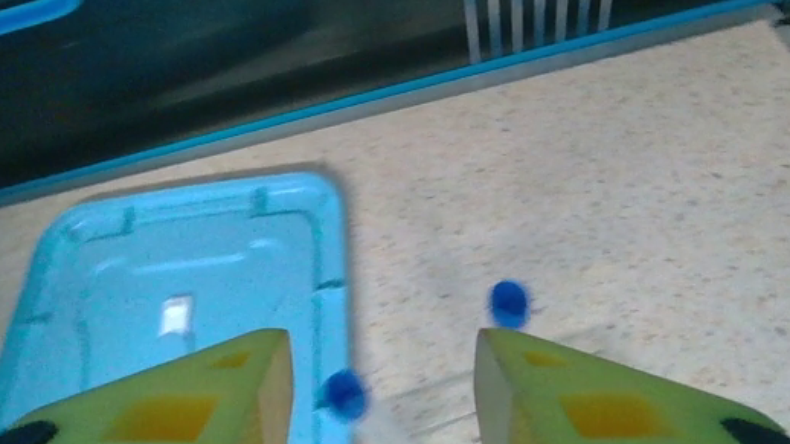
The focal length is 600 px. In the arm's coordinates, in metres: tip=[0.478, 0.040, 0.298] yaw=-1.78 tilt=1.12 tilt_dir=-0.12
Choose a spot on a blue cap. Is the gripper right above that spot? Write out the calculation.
Blue cap: at (510, 298)
Where the gripper would land: below the image
Offset right in the image ≈ 0.025 m
Offset up in the image ≈ 0.059 m
Image right, in the arm's axes = (cos(yaw), sin(yaw)) = (cos(-1.78), sin(-1.78)) = (-0.208, -0.978)
Image up, in the arm's axes = (-sin(yaw), cos(yaw)) = (0.978, -0.208)
Move = offset right · image right + offset up · image up = 0.025 · (-0.208, -0.978) + 0.059 · (0.978, -0.208) = (0.053, -0.037) m
New position = tip + move = (0.478, 0.040) + (0.053, -0.037) = (0.531, 0.003) m
Length of the move = √(0.053² + (-0.037)²) = 0.065 m
Lined up (within 0.02 m)? 0.065 ≥ 0.02, so no
